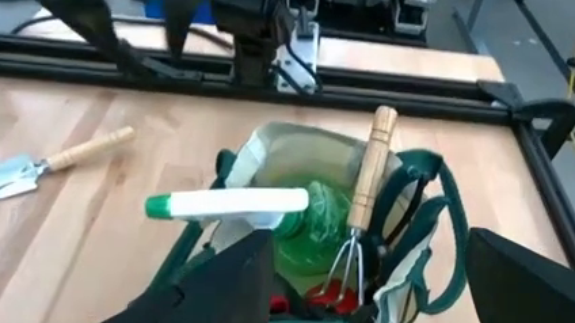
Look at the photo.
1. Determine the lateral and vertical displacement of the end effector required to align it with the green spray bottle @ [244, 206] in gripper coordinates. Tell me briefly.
Go 5.7 cm to the left and 5.3 cm down.
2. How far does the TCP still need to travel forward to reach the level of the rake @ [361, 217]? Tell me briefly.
Roughly 19.2 cm ahead of the tips.
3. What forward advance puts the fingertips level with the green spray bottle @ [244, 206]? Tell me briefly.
Something like 13.4 cm.
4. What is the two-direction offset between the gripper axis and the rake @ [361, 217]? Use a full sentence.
It's 1.6 cm to the right and 8.9 cm down in the gripper's frame.
